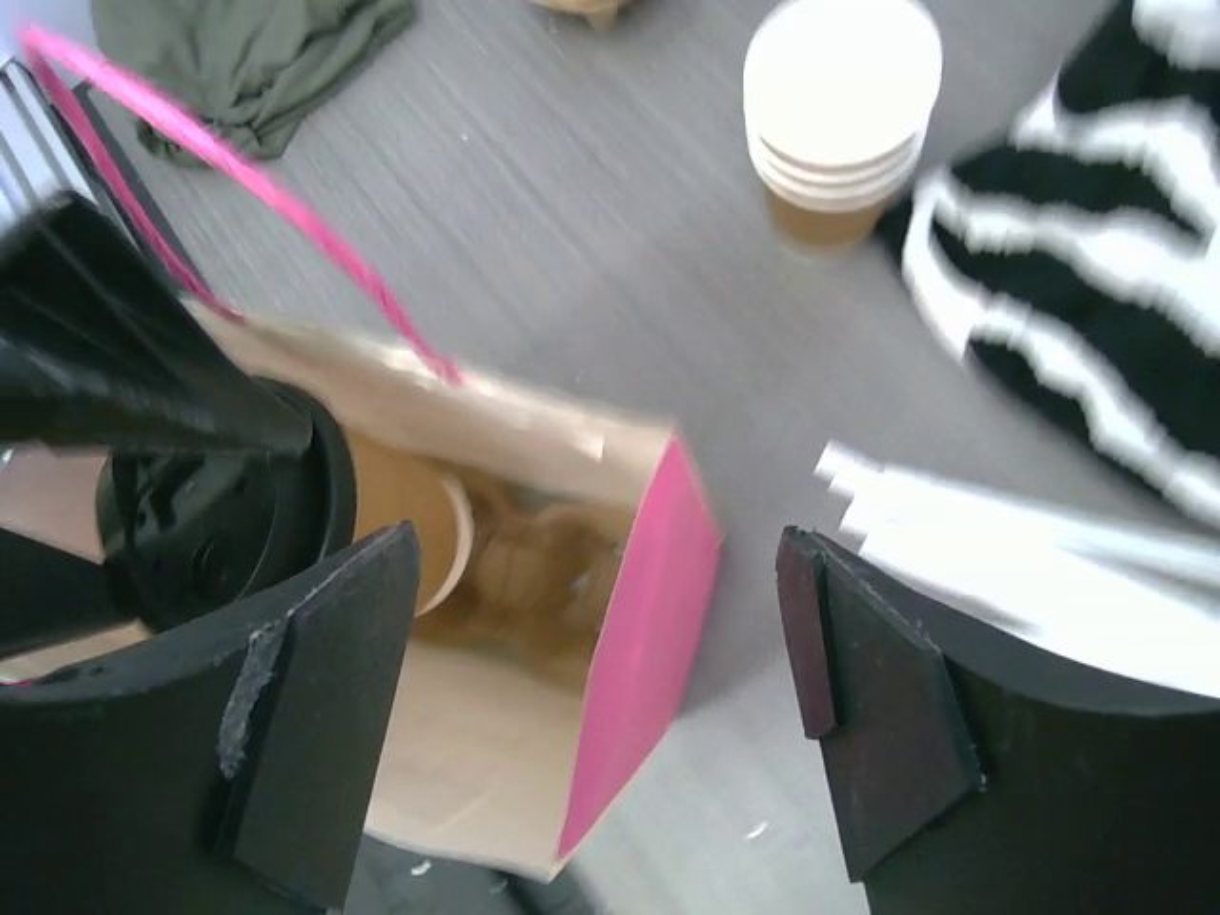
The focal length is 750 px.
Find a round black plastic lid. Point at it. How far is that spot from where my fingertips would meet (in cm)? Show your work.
Where the fingertips would meet: pixel (598, 547), depth ≈ 14.9 cm
Round black plastic lid: pixel (201, 532), depth ≈ 21.3 cm
Ahead = object depth - fingertip depth = 21.3 - 14.9 = 6.4 cm
Right of the fingertips ≈ -11.5 cm
Down from the fingertips ≈ 0.4 cm
Distance = √(ahead² + right² + down²) = √(6.4² + (-11.5)² + 0.4²) = 13.2 cm
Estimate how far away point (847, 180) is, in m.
0.352
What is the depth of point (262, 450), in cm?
19.1
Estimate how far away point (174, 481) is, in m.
0.221
